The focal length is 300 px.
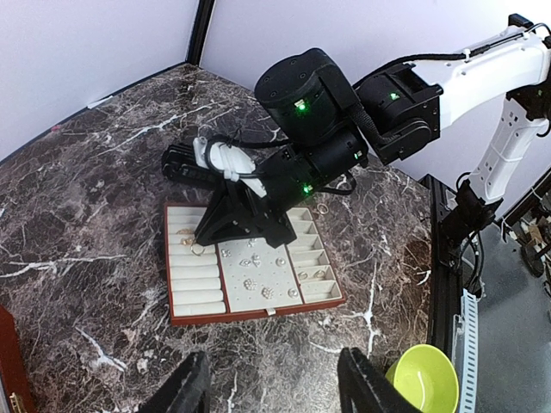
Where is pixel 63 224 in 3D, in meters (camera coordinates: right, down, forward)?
(-0.264, 0.022, 0.318)

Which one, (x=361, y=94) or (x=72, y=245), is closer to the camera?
(x=361, y=94)

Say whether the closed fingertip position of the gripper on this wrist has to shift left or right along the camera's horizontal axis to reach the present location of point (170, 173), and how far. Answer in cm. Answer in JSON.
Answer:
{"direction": "left", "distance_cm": 8.4}

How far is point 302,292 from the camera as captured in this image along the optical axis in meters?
0.34

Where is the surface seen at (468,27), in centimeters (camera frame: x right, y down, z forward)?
(43.4, -39.1, 45.2)

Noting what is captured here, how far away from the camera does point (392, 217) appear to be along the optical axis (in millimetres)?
533

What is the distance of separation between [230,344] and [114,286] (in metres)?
0.14

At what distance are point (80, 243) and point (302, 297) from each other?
281mm

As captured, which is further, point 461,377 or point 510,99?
point 461,377

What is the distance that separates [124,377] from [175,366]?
0.06 m

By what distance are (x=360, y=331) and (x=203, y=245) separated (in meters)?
0.23

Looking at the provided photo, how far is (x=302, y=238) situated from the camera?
0.40 meters

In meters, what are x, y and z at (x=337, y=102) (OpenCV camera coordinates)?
(0.057, -0.087, 0.229)

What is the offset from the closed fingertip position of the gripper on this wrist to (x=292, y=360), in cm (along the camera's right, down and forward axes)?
(2.5, 12.0, 21.2)

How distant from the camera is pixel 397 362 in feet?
0.93

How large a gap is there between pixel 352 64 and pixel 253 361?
2.105 ft

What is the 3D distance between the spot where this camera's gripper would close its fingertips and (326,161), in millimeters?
207

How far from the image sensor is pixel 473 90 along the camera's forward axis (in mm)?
229

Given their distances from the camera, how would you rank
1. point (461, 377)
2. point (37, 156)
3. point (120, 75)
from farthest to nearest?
point (120, 75) → point (37, 156) → point (461, 377)

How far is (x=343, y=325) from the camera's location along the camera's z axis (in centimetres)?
35.3

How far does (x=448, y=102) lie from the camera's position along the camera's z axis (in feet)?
0.76

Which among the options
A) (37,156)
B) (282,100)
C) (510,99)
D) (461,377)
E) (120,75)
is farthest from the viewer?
(120,75)

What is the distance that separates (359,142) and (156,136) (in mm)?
357

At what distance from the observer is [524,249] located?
64.6 cm

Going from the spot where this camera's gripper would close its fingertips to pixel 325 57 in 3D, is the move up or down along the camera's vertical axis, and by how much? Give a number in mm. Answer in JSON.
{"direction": "up", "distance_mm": 174}

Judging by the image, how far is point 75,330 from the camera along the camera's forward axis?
0.25 meters

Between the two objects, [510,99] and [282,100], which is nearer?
[282,100]
